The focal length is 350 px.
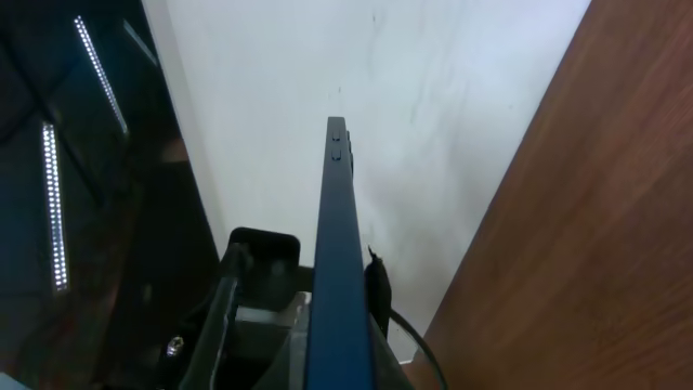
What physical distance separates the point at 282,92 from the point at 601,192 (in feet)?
1.034

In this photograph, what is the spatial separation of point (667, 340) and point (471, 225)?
0.920 feet

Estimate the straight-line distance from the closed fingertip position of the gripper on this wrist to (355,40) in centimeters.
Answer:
28.3

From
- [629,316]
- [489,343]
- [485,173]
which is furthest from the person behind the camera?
[489,343]

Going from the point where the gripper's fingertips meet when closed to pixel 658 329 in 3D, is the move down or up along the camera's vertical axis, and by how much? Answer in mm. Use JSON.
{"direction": "down", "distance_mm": 76}

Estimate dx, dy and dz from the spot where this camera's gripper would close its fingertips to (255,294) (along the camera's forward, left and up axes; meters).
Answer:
(0.104, 0.050, -0.022)

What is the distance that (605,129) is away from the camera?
12.39 inches

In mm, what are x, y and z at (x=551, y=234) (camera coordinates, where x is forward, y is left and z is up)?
(388, -231, -45)

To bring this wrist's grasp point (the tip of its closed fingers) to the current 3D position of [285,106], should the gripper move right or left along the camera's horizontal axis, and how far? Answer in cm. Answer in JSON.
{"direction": "left", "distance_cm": 5.8}

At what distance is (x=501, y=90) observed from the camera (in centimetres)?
38.0

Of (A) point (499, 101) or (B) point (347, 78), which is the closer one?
(B) point (347, 78)

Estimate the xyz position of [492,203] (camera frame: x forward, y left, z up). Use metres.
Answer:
(0.493, -0.209, -0.013)

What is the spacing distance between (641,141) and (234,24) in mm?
348

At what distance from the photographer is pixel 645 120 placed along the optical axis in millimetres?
280

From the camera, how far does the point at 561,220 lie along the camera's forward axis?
1.223ft

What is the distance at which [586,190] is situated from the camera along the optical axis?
1.115ft

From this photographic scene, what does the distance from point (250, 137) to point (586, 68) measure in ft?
1.098

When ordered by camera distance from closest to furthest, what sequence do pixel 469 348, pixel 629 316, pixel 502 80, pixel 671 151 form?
1. pixel 671 151
2. pixel 629 316
3. pixel 502 80
4. pixel 469 348

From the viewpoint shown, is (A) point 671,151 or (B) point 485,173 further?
(B) point 485,173

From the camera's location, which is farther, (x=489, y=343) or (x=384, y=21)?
(x=489, y=343)

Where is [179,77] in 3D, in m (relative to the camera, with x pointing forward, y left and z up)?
(0.314, 0.147, 0.104)

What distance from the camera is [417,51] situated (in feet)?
1.098

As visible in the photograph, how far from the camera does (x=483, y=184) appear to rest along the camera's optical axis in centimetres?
48.2

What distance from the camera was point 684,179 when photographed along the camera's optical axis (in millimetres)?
257

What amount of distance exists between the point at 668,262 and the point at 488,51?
236mm

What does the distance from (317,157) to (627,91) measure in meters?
0.294

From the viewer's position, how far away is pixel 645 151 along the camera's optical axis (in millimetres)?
281
